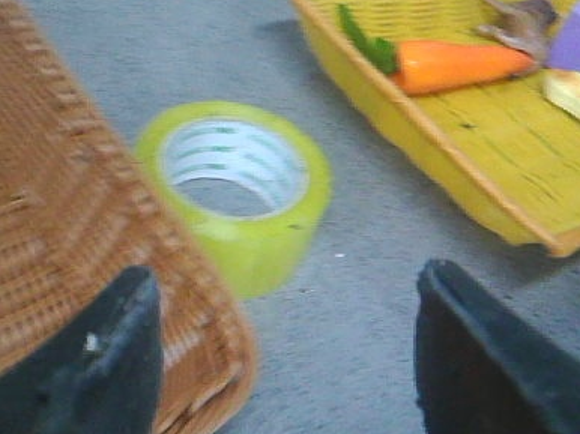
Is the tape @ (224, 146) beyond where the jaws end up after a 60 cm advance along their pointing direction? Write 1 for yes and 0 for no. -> 0
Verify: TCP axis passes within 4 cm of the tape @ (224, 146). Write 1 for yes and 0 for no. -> 0
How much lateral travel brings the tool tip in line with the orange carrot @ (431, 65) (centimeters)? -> Close to 11.2 cm right.
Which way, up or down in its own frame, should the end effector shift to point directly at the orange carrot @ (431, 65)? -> Go down.
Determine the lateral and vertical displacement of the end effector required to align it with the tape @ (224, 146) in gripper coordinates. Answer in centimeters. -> It's 3.4 cm left and 8.9 cm down in the gripper's frame.
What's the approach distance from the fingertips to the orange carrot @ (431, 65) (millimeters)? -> 428 mm.
